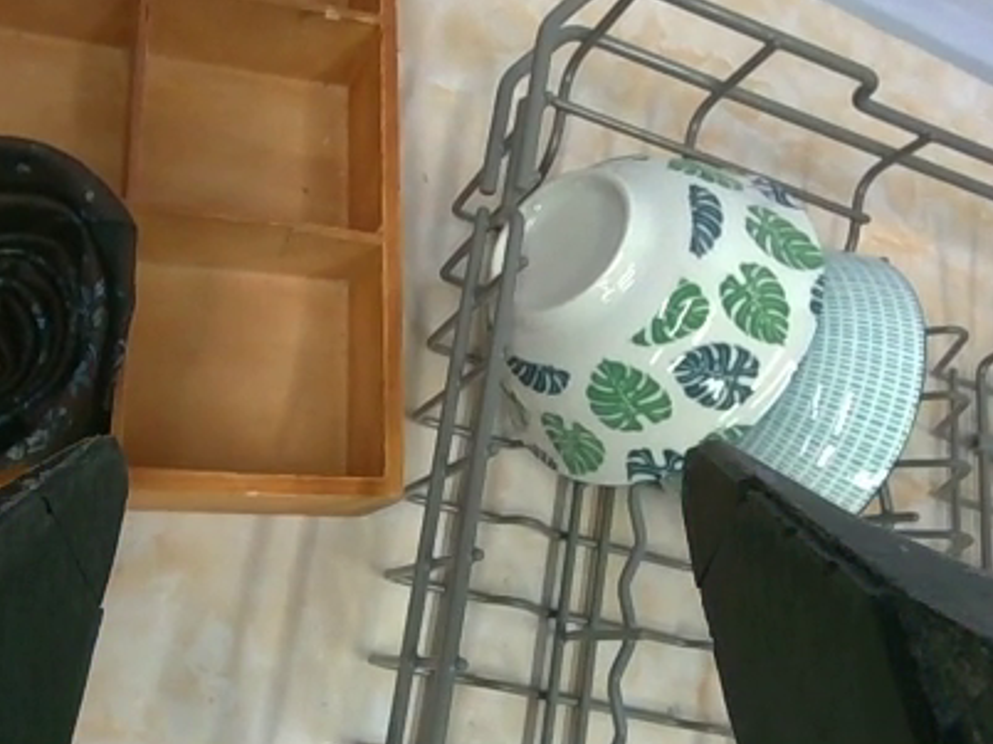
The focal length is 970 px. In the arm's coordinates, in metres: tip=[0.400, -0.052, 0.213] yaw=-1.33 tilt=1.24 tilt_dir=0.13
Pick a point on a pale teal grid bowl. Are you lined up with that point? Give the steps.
Pale teal grid bowl: pixel (838, 426)
Spot straight below the gripper: (232, 592)
Offset right in the image ≈ 0.162 m
Offset up in the image ≈ 0.043 m
Image right, in the arm's axes = (cos(yaw), sin(yaw)) = (cos(-1.33), sin(-1.33)) = (0.238, -0.971)
Image up, in the arm's axes = (-sin(yaw), cos(yaw)) = (0.971, 0.238)
Move = offset right × image right + offset up × image up = 0.162 × (0.238, -0.971) + 0.043 × (0.971, 0.238) = (0.080, -0.147) m
Goal = tip + move = (0.400, -0.052) + (0.080, -0.147) = (0.480, -0.199) m
Distance to move = √(0.080² + (-0.147)²) = 0.167 m
Lined up (within 0.02 m)? 0.167 ≥ 0.02, so no
